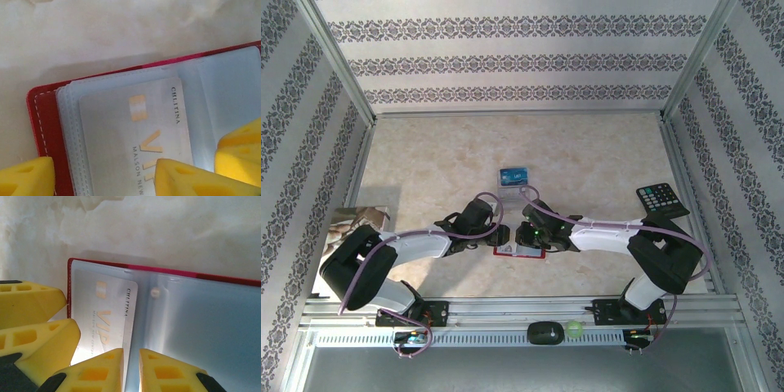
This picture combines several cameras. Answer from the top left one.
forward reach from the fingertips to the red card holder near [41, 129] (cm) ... 1.1
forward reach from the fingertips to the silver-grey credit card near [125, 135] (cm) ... 1.5
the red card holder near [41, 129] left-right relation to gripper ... left
